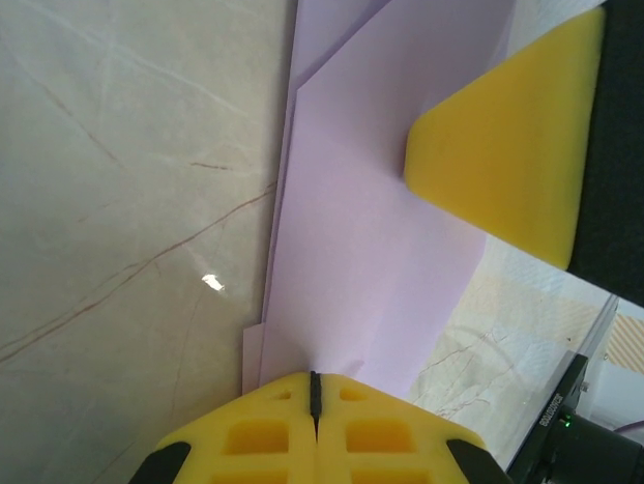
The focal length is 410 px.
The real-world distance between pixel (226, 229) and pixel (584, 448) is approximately 39 cm.
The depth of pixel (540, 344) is 29 cm.
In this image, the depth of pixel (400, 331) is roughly 13 cm.
